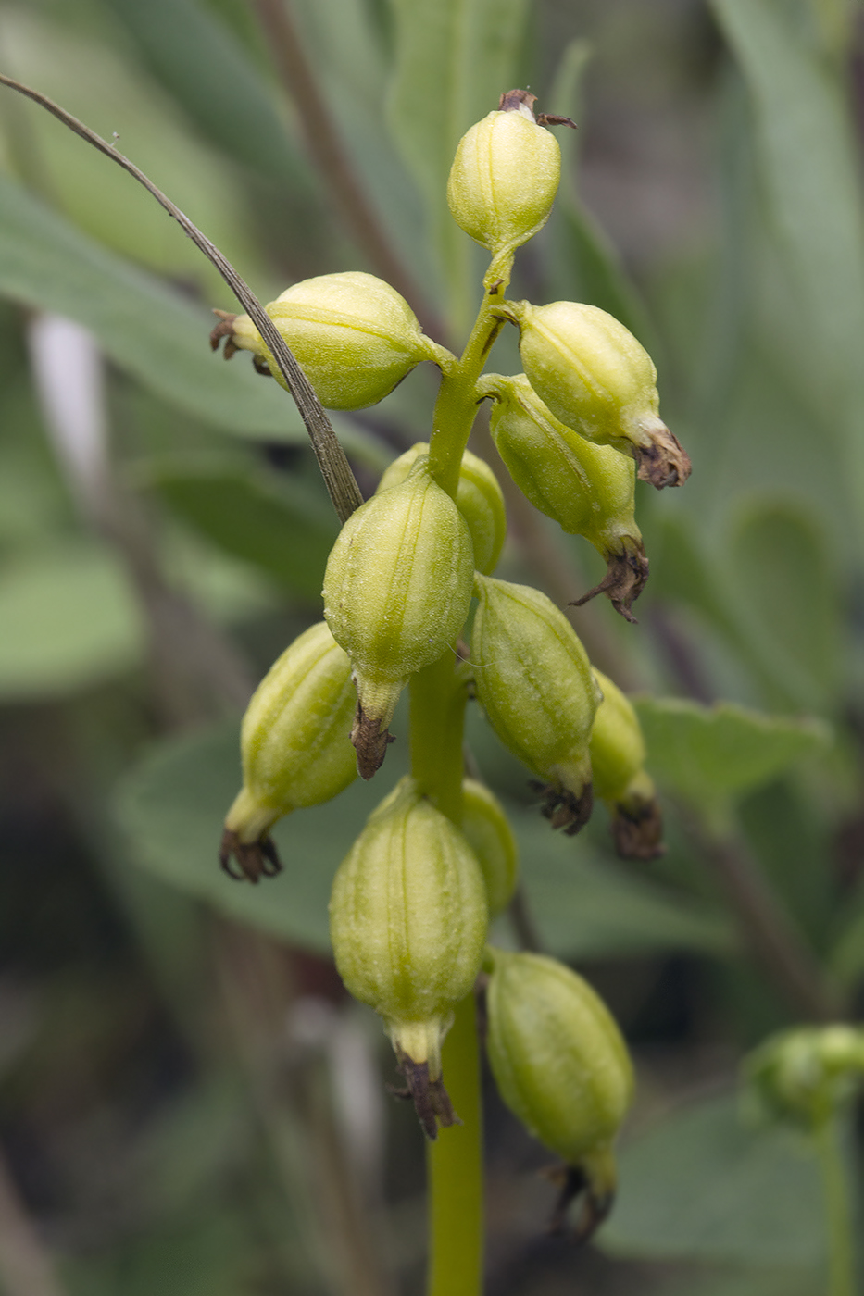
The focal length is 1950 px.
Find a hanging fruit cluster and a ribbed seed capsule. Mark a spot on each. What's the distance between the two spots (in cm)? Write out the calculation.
Hanging fruit cluster: at (501, 658), depth ≈ 6.9 cm
Ribbed seed capsule: at (410, 933), depth ≈ 6.7 cm
Offset across the image ≈ 1.0 cm
Depth offset = 6.9 - 6.7 = 0.2 cm
Total distance = √(offset across the image² + depth offset²) = √(1.0² + 0.2²) = 1.0 cm
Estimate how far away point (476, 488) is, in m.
0.071
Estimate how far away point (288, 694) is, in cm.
7.2
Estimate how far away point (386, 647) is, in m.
0.064
